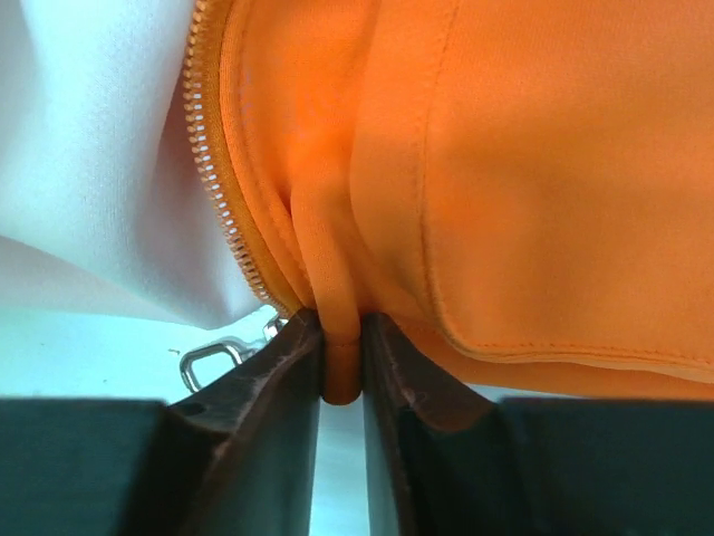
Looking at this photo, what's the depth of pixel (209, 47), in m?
0.117 metres
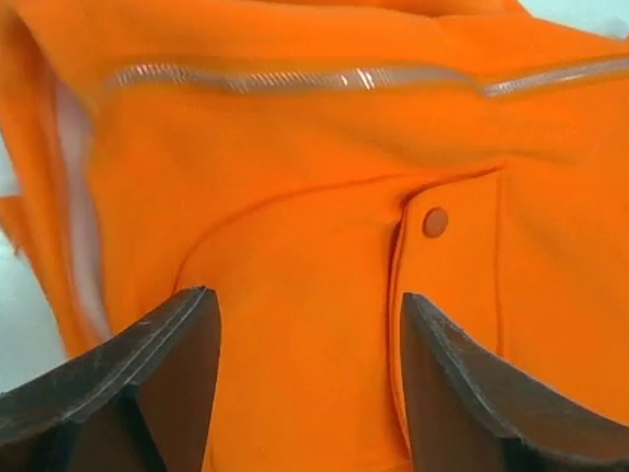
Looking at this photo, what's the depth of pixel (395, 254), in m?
0.322 metres
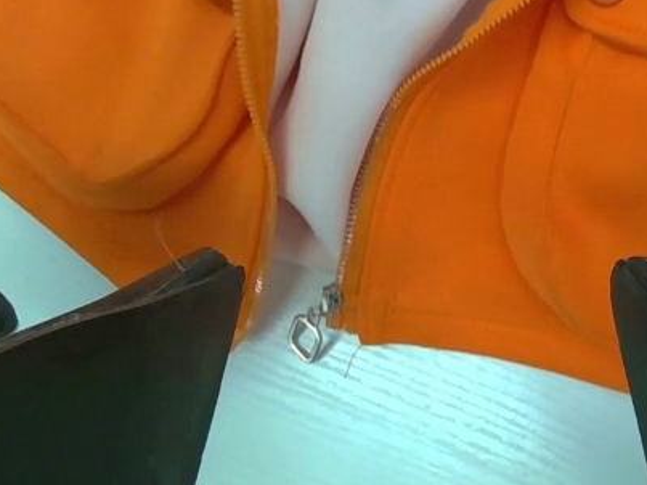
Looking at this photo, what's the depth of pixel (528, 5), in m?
0.246 metres
